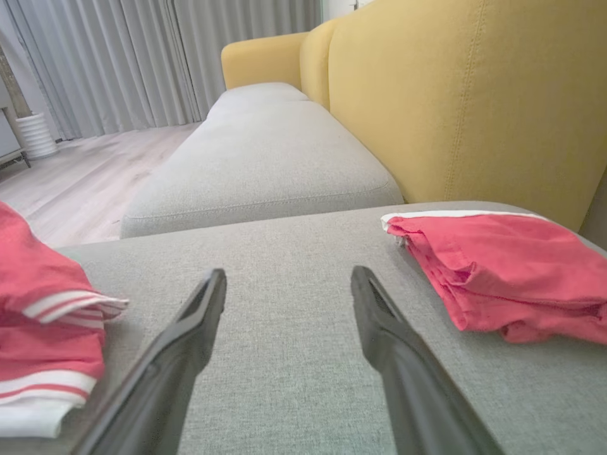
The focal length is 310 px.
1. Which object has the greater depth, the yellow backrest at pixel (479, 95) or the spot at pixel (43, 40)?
Comparing the yellow backrest at pixel (479, 95) with the spot at pixel (43, 40), the object at greater depth is the spot at pixel (43, 40).
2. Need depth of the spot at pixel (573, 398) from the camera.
The z-distance from the camera to the spot at pixel (573, 398) is 0.176 m.
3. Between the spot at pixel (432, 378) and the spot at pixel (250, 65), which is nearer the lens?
In the comparison between the spot at pixel (250, 65) and the spot at pixel (432, 378), the closer to the camera is the spot at pixel (432, 378).
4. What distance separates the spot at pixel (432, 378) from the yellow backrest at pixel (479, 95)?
Straight-line distance, the spot at pixel (432, 378) to the yellow backrest at pixel (479, 95): 0.527 m.
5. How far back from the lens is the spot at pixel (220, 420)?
From the viewpoint of this photo, the spot at pixel (220, 420) is 0.170 m away.
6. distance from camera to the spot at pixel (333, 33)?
Along the camera's viewing axis, the spot at pixel (333, 33) is 1.427 m out.
